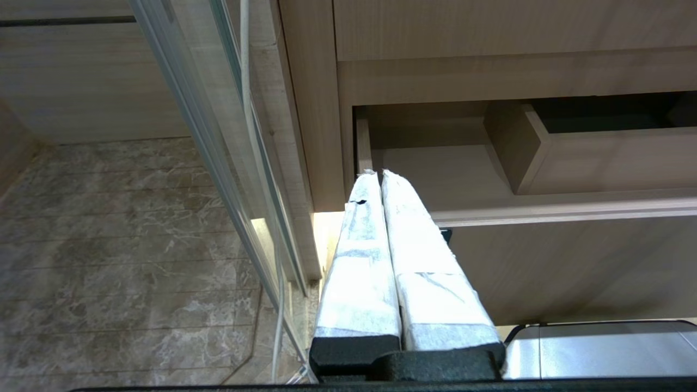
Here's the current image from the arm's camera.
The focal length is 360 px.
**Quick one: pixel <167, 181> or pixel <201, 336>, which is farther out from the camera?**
pixel <167, 181>

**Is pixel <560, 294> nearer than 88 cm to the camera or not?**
yep

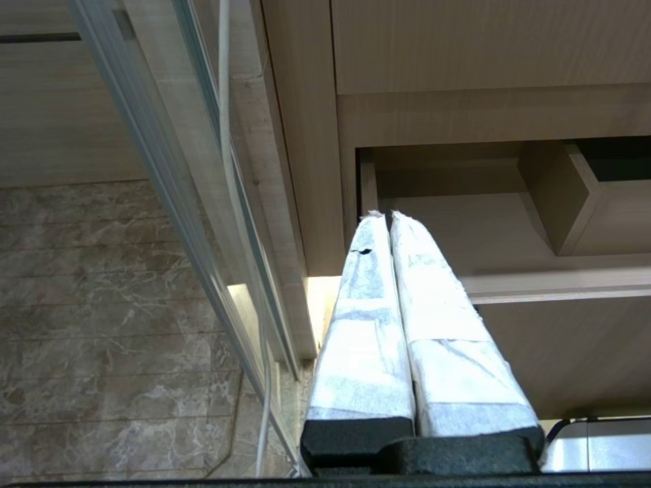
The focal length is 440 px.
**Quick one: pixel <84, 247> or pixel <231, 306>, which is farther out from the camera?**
pixel <84, 247>

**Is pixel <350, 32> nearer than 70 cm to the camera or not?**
yep

